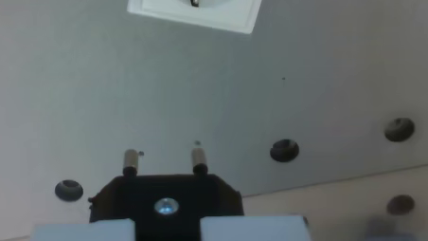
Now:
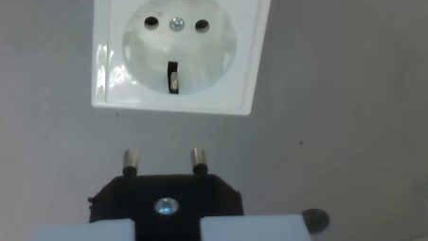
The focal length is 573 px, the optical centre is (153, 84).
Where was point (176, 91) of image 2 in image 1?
[197, 5]
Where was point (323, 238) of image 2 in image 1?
[292, 168]
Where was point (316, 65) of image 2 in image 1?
[305, 12]
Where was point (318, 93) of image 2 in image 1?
[304, 37]
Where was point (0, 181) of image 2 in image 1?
[28, 85]
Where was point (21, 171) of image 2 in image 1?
[47, 78]
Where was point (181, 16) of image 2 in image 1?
out of view
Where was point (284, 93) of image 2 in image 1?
[276, 34]
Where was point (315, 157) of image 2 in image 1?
[294, 93]
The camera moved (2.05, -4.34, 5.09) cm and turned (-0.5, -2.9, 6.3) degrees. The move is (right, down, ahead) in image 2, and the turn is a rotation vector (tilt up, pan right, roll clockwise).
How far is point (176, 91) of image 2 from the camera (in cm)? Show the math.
In image 1: (197, 5)
Lens distortion: small
Without the rotation = (197, 5) rotated by (0.5, 2.9, -6.3) degrees = (217, -6)
Disparity in y = -6 - 91 = -97 px
Pixels from centre = -6 - 84 = -90 px
Depth = (focal length * move down - pixels from centre * move ahead) / disparity = (573 * (-4.34) - (-90) * 5.09) / (-97) = (-2486.82 - (-458.1)) / (-97) = -2028.72 / (-97) = 20.9 cm
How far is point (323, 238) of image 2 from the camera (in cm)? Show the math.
In image 1: (292, 168)
Lens distortion: small
Without the rotation = (292, 168) rotated by (0.5, 2.9, -6.3) degrees = (331, 146)
Disparity in y = 146 - 238 = -92 px
Pixels from centre = 146 - 84 = 62 px
Depth = (focal length * move down - pixels from centre * move ahead) / disparity = (573 * (-4.34) - 62 * 5.09) / (-92) = (-2486.82 - 315.58) / (-92) = -2802.4 / (-92) = 30.5 cm
